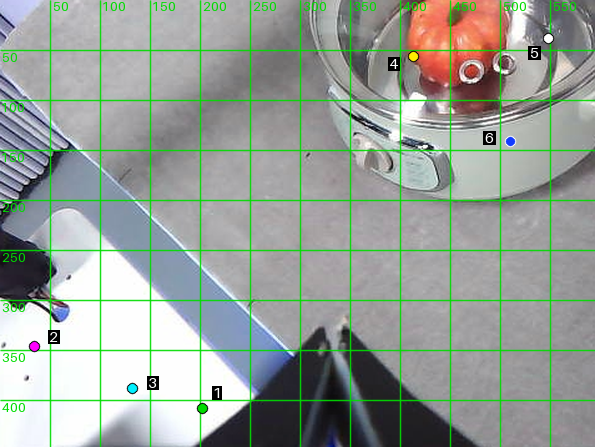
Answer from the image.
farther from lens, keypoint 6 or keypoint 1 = keypoint 1
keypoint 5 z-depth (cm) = 49.6
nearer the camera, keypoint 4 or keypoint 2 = keypoint 4
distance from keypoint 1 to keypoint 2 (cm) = 20.4
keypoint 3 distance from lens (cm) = 53.8
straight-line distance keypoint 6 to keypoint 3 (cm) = 40.0
